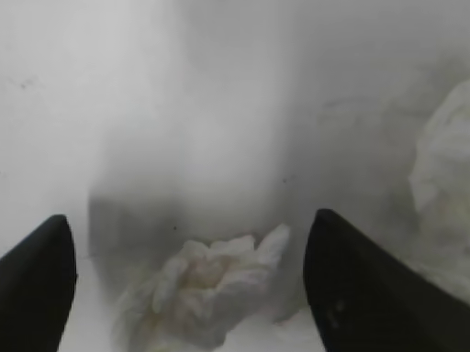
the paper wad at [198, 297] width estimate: 47 millimeters
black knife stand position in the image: No black knife stand in view
